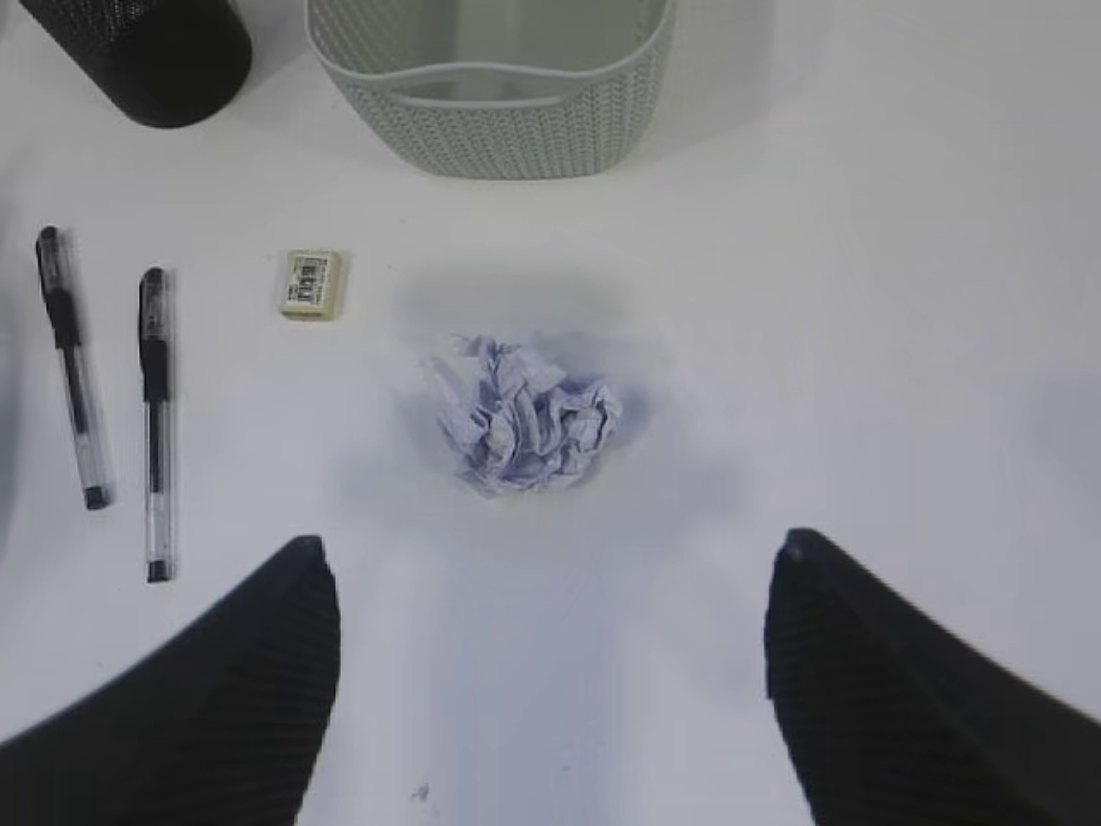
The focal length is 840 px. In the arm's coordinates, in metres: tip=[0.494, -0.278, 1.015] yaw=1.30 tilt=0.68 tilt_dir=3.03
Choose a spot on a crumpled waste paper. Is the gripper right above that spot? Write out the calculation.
Crumpled waste paper: pixel (523, 417)
Where the gripper would land: (608, 576)
Offset right in the picture ≈ -0.030 m
Offset up in the picture ≈ 0.060 m
Picture right, in the arm's axes = (cos(yaw), sin(yaw)) = (cos(1.30), sin(1.30)) = (0.267, 0.964)
Picture up, in the arm's axes = (-sin(yaw), cos(yaw)) = (-0.964, 0.267)
Move = offset right × picture right + offset up × picture up = -0.030 × (0.267, 0.964) + 0.060 × (-0.964, 0.267) = (-0.066, -0.013) m
Target = tip + move = (0.494, -0.278) + (-0.066, -0.013) = (0.428, -0.291) m
Length of the move = √((-0.066)² + (-0.013)²) = 0.067 m
Lined up (within 0.02 m)? 0.067 ≥ 0.02, so no
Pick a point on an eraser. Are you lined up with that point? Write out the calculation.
Eraser: pixel (308, 284)
Where the gripper would land: (608, 576)
Offset right in the picture ≈ -0.136 m
Offset up in the picture ≈ 0.135 m
Picture right, in the arm's axes = (cos(yaw), sin(yaw)) = (cos(1.30), sin(1.30)) = (0.267, 0.964)
Picture up, in the arm's axes = (-sin(yaw), cos(yaw)) = (-0.964, 0.267)
Move = offset right × picture right + offset up × picture up = -0.136 × (0.267, 0.964) + 0.135 × (-0.964, 0.267) = (-0.166, -0.095) m
Target = tip + move = (0.494, -0.278) + (-0.166, -0.095) = (0.328, -0.373) m
Length of the move = √((-0.166)² + (-0.095)²) = 0.191 m
Lined up (within 0.02 m)? 0.191 ≥ 0.02, so no
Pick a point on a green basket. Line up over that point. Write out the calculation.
Green basket: pixel (491, 105)
Where the gripper would land: (608, 576)
Offset right in the picture ≈ -0.040 m
Offset up in the picture ≈ 0.182 m
Picture right, in the arm's axes = (cos(yaw), sin(yaw)) = (cos(1.30), sin(1.30)) = (0.267, 0.964)
Picture up, in the arm's axes = (-sin(yaw), cos(yaw)) = (-0.964, 0.267)
Move = offset right × picture right + offset up × picture up = -0.040 × (0.267, 0.964) + 0.182 × (-0.964, 0.267) = (-0.186, 0.010) m
Target = tip + move = (0.494, -0.278) + (-0.186, 0.010) = (0.308, -0.268) m
Length of the move = √((-0.186)² + 0.010²) = 0.186 m
Lined up before moving (within 0.02 m)? 0.186 ≥ 0.02, so no
